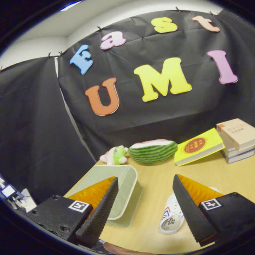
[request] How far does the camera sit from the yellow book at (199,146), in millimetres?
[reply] The yellow book at (199,146) sits about 546 mm away.
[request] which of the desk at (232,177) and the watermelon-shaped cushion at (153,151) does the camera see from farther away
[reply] The watermelon-shaped cushion is the farther one.
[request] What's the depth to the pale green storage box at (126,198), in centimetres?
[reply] 30.7 cm, roughly.
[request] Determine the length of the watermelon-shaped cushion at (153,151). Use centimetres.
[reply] That's around 27.5 cm.
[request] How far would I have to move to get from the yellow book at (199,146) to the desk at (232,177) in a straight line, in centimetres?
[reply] roughly 27.2 cm
